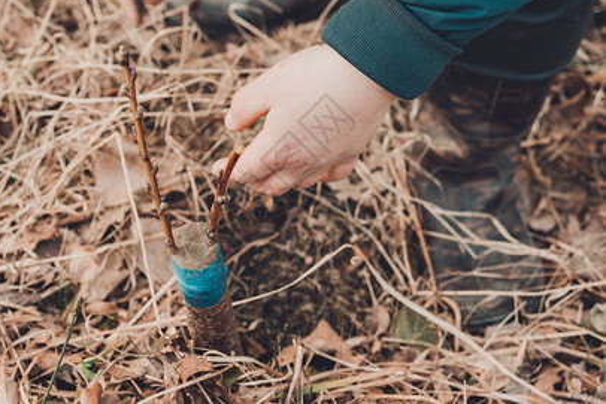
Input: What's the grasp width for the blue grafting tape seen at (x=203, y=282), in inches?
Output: 1.4 in
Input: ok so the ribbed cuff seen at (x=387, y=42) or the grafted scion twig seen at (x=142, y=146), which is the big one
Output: the grafted scion twig
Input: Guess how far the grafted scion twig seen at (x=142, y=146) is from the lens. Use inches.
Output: 20.2 in
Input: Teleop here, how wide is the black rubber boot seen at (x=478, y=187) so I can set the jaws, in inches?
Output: 4.3 in
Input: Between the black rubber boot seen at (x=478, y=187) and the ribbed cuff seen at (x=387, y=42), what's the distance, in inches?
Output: 13.8 in
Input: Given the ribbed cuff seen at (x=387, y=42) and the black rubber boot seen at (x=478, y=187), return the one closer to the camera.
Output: the ribbed cuff
